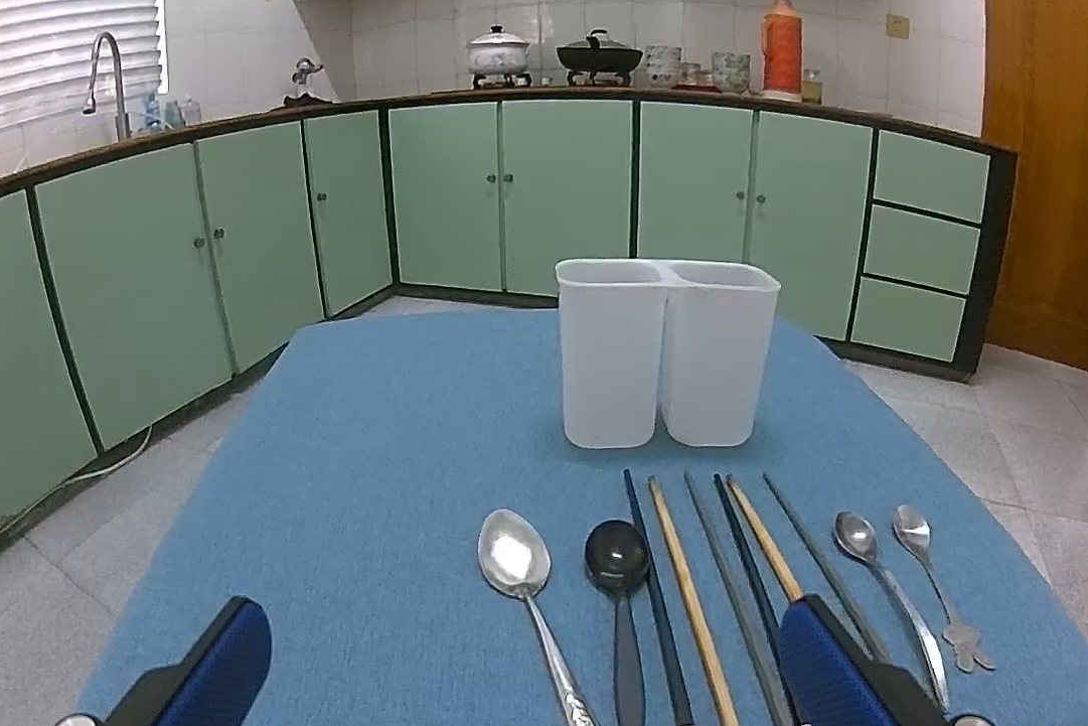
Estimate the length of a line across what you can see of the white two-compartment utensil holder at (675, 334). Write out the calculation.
Actual size ≈ 14.3 cm
Opposite edges: (562, 353), (766, 353)
Apparent size = 766 - 562 = 204 px
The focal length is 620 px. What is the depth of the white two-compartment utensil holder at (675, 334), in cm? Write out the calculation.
Depth = focal length · actual size / apparent size = 620 · 14.3 / 204 = 43.5 cm
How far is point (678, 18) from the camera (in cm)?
193.8
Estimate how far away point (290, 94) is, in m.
2.20
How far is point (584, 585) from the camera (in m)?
0.33
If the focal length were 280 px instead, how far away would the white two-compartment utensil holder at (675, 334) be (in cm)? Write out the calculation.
Depth = focal length · actual size / apparent size = 280 · 14.3 / 204 = 19.6 cm
